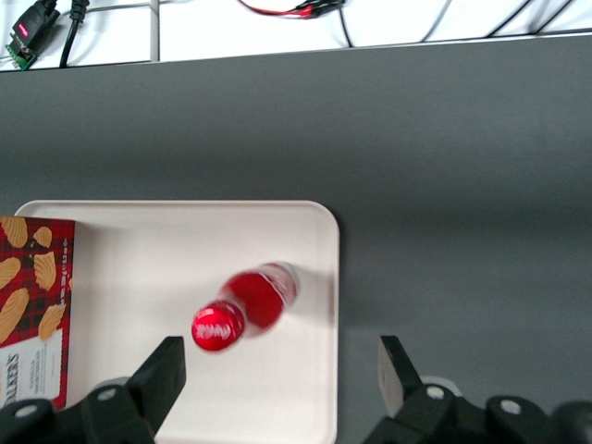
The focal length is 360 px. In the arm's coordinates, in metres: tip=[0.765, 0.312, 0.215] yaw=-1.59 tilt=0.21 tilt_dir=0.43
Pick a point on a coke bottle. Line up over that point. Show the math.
Coke bottle: pixel (243, 305)
Spot straight below the gripper: (312, 286)
Error right in the picture ~ -0.034 m
Error up in the picture ~ 0.004 m
Picture right, in the arm's axes = (cos(yaw), sin(yaw)) = (cos(-1.59), sin(-1.59)) = (-0.019, -1.000)
Picture up, in the arm's axes = (-sin(yaw), cos(yaw)) = (1.000, -0.019)
Move = error right * picture right + error up * picture up = -0.034 * (-0.019, -1.000) + 0.004 * (1.000, -0.019) = (0.005, 0.034) m
New position = tip + move = (0.765, 0.312) + (0.005, 0.034) = (0.770, 0.346) m
Distance to move = sqrt(0.005**2 + 0.034**2) = 0.034 m
Lined up to begin with (within 0.02 m)? 0.034 >= 0.02, so no
